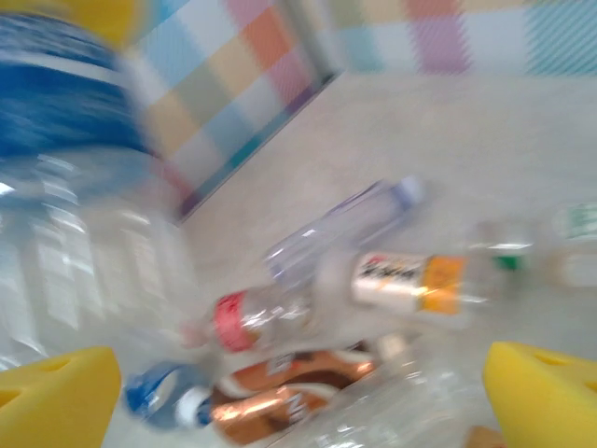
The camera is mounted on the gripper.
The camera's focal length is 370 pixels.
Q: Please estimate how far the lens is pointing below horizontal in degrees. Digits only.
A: 38
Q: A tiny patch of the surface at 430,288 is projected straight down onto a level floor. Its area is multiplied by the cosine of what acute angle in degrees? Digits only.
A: 22
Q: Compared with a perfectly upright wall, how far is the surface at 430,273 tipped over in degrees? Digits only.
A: 89
